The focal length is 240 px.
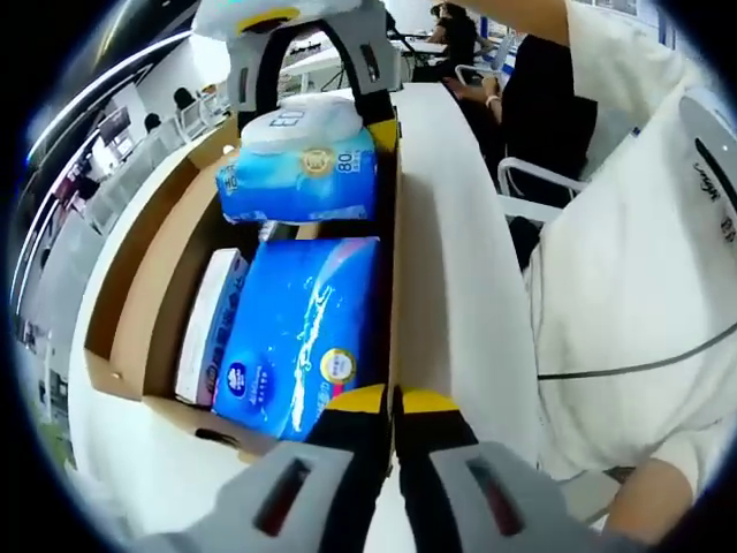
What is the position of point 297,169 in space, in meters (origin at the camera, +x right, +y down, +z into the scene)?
(-0.045, -0.058, 0.111)

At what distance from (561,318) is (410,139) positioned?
32.2cm

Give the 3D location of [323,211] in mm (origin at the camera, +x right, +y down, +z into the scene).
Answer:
(-34, -39, 130)

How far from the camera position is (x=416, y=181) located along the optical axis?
27.7 cm

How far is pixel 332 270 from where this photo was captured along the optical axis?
0.485 ft

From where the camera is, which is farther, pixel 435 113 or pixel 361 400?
pixel 435 113

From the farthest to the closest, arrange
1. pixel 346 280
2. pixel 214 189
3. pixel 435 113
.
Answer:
pixel 435 113, pixel 214 189, pixel 346 280

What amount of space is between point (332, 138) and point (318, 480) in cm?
14.4

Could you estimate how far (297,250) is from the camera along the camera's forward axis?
16.0 centimetres

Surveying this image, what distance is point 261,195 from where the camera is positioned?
0.12 metres

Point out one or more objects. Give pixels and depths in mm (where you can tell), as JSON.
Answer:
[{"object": "open shoe box", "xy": [150, 288]}, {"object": "blue tissue pack", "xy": [302, 334], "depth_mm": 128}, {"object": "narrow white carton", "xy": [207, 328], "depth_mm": 129}, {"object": "white table", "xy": [455, 277], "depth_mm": 208}, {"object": "wipes pack", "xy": [302, 161], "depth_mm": 109}, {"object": "chair", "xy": [524, 184]}]

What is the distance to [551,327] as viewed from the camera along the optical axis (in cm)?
18.9

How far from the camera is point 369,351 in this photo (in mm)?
133

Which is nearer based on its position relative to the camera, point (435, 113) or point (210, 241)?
point (210, 241)

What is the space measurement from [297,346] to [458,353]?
0.12m

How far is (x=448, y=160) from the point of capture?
297 mm

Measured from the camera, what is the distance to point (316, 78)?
1635 millimetres

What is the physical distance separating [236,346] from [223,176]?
0.10m
